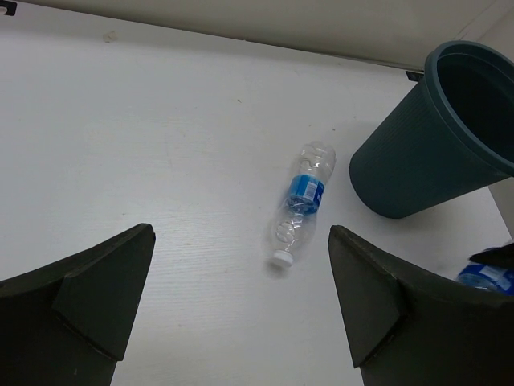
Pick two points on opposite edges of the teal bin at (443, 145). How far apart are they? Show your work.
Actual span ≈ 17.1 cm
Opposite edges: (399, 104), (500, 180)
Span in the image = √((500 - 399)² + (180 - 104)²) = 126 px
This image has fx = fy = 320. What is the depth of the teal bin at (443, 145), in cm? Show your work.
Depth = focal length · actual span / span in the image = 320 · 17.1 / 126 = 43.4 cm
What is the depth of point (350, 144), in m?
0.650
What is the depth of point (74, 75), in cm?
52.4
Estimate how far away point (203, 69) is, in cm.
61.3
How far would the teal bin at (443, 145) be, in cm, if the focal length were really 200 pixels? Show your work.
Depth = focal length · actual span / span in the image = 200 · 17.1 / 126 = 27.1 cm
